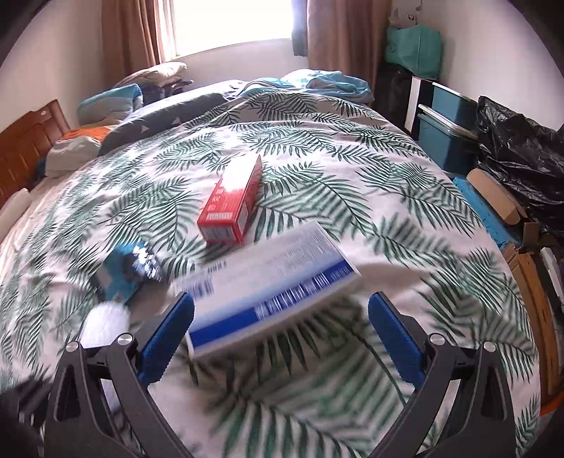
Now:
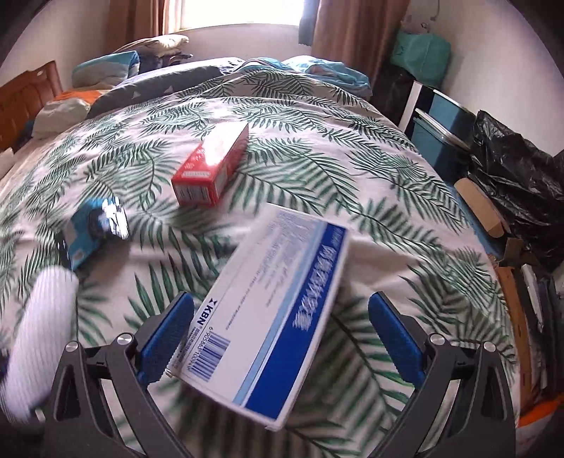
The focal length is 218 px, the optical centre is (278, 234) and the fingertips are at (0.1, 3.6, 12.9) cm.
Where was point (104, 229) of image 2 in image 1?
[140, 274]
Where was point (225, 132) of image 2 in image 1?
[240, 166]
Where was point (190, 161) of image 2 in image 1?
[211, 203]
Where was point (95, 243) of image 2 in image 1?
[132, 287]
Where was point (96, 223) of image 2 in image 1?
[131, 269]
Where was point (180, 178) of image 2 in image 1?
[205, 221]
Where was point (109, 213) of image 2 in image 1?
[141, 258]
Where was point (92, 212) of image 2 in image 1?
[125, 258]
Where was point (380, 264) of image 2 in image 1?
[395, 282]
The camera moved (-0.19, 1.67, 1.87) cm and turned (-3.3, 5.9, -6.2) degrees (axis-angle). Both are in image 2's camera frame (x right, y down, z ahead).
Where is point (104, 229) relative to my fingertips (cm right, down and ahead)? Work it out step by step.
Match in image 1: (140, 274)
Lens distortion: too large to triangulate
Depth ≈ 13.8 cm
Right of the camera ≈ -14.5 cm
Down from the camera ≈ -0.4 cm
Offset = (right, down, depth) − fingertips = (-14.5, -0.4, 13.8) − (0.1, 3.6, 12.9) = (-14.6, -4.0, 0.9) cm
Would closing now pinch that exact spot? no
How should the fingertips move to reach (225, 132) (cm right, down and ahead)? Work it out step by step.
Match in image 1: (240, 166)
Lens distortion: too large to triangulate
Depth ≈ 23.6 cm
Right of the camera ≈ -6.3 cm
Down from the camera ≈ -12.2 cm
Offset = (right, down, depth) − fingertips = (-6.3, -12.2, 23.6) − (0.1, 3.6, 12.9) = (-6.4, -15.8, 10.7) cm
Would closing now pinch that exact spot? no
